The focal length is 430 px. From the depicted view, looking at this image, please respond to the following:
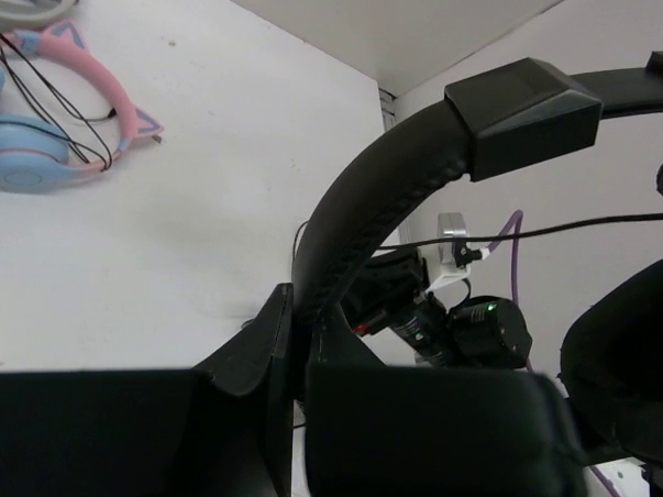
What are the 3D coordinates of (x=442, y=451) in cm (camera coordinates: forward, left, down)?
(3.1, -0.8, 1.5)

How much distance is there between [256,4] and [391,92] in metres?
0.437

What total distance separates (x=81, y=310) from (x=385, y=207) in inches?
19.80

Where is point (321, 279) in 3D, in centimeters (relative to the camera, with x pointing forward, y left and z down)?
(10.3, 0.2, 0.7)

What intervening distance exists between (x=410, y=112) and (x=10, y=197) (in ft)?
2.915

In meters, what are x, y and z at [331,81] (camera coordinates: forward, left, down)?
(0.922, 0.000, -0.356)

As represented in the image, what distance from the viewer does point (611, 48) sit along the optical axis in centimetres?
78.3

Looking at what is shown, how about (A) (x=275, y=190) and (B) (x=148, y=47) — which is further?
(A) (x=275, y=190)

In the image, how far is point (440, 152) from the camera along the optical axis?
0.088 m

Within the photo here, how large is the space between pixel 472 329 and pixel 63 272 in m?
0.459

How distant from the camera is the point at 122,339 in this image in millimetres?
513

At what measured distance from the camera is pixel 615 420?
0.166 metres

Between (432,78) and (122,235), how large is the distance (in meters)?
0.839

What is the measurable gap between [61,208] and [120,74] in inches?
8.50

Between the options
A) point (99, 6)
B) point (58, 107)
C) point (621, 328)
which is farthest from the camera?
point (99, 6)

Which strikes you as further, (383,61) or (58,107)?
(383,61)

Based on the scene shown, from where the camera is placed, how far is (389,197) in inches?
3.63

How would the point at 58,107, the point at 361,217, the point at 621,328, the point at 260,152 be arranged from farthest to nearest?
the point at 260,152, the point at 58,107, the point at 621,328, the point at 361,217

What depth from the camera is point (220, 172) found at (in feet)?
2.197

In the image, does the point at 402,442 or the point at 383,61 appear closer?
the point at 402,442

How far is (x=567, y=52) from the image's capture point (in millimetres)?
840

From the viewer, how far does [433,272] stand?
17.58 inches

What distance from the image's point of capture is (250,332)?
0.103 m
